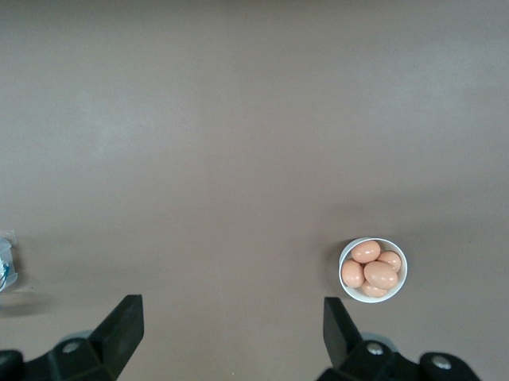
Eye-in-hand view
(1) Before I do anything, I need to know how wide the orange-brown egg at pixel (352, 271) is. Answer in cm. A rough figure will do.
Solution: About 4 cm across.
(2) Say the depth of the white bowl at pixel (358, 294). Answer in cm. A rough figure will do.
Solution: It's about 54 cm away.
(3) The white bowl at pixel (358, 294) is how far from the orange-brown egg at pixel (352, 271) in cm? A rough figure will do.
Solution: It's about 5 cm.
